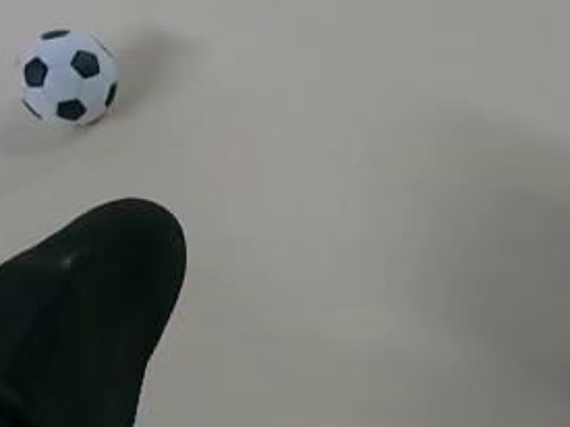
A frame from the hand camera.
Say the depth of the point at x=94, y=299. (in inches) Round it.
3 in
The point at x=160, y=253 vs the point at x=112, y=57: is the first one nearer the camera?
yep
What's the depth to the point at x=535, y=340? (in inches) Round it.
5 in
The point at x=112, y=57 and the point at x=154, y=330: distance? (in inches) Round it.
6 in
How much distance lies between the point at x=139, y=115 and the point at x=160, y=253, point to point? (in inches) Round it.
4 in
